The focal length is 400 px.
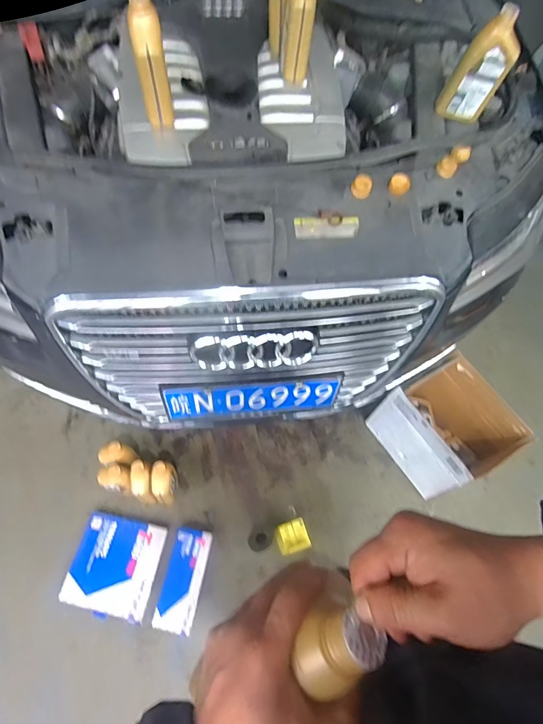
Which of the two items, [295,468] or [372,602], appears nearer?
[372,602]

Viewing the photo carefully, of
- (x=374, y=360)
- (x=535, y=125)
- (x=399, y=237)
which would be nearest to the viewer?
(x=399, y=237)

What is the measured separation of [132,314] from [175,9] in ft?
2.886

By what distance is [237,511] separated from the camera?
52.73 inches

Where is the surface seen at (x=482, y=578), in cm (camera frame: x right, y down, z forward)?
(12.1, 12.5, 23.6)

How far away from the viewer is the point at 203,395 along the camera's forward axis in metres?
0.967

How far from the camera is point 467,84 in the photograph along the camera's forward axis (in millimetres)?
952

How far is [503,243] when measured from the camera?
1.048 meters

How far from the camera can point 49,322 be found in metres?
0.801

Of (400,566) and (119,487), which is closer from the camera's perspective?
(400,566)

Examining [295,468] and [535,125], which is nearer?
[535,125]

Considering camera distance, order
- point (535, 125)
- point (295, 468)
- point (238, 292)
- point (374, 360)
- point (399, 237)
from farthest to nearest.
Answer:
point (295, 468) > point (535, 125) > point (374, 360) > point (399, 237) > point (238, 292)

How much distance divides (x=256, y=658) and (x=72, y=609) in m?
1.211

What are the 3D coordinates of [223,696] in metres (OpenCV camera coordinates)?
(-0.033, 0.228, 0.270)

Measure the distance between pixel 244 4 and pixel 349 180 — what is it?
2.088 ft

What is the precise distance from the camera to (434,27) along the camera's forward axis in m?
1.159

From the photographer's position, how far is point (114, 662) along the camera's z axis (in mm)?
1150

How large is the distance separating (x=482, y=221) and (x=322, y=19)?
0.701m

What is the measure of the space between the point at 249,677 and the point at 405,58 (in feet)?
4.730

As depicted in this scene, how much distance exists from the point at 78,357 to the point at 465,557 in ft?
2.752

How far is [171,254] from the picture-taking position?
0.787 meters

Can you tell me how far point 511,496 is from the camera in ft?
4.655

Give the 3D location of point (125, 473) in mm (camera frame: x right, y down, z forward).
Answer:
(-449, 342, 1205)
